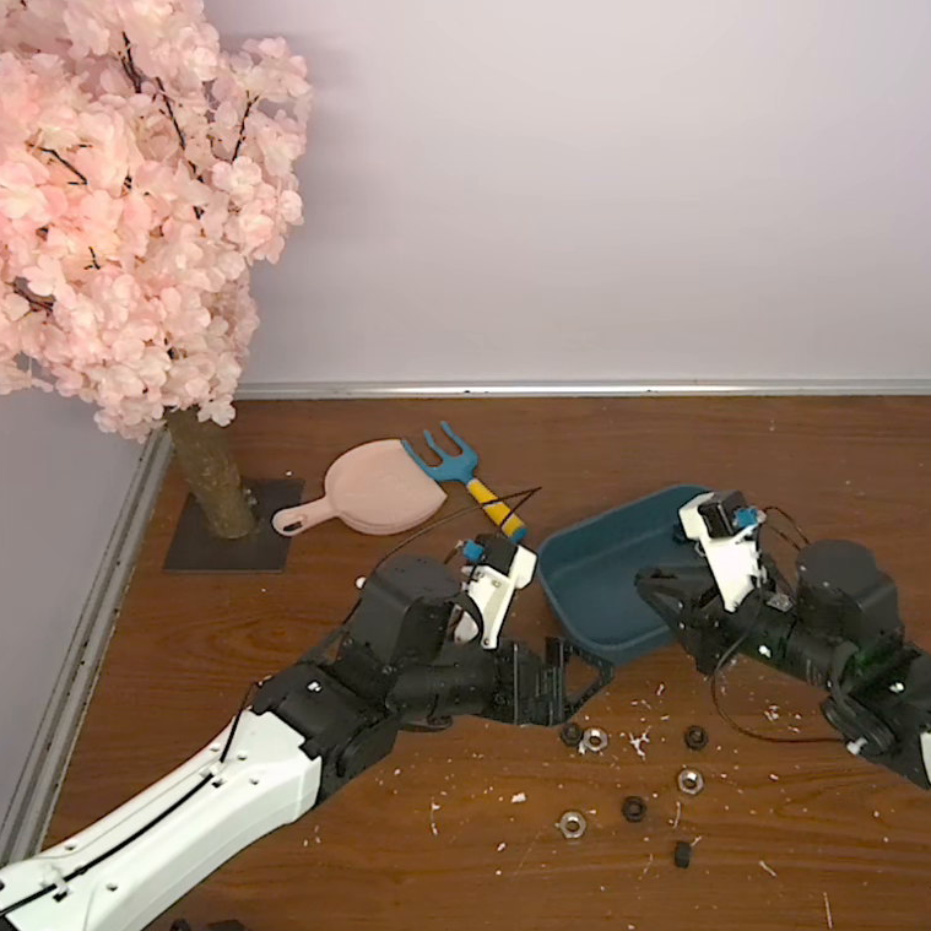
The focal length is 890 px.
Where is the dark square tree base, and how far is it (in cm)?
(265, 547), 107.3 cm
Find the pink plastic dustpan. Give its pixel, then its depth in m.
(373, 487), 1.135 m
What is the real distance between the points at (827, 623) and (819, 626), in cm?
0.6
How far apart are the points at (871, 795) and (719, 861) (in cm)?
17.3
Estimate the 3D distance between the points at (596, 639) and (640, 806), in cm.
16.6
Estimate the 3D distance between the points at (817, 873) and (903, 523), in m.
0.447
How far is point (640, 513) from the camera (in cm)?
102.7
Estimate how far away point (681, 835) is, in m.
0.855
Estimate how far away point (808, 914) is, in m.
0.810
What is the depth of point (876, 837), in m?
0.850
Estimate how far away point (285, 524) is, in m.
1.060
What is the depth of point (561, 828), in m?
0.851
